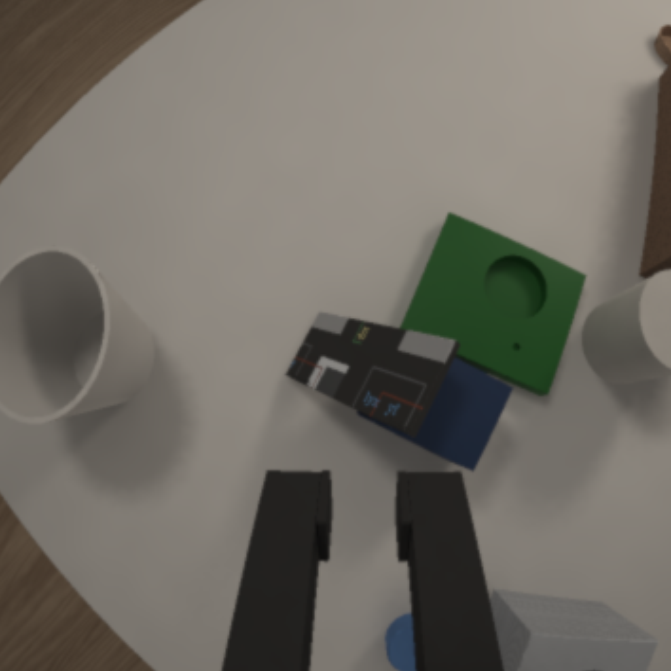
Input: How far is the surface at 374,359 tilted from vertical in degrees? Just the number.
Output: 39
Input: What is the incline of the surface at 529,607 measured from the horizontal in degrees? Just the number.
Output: 90
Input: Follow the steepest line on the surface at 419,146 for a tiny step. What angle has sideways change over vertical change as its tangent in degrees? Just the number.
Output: 90
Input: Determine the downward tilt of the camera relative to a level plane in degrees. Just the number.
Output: 79
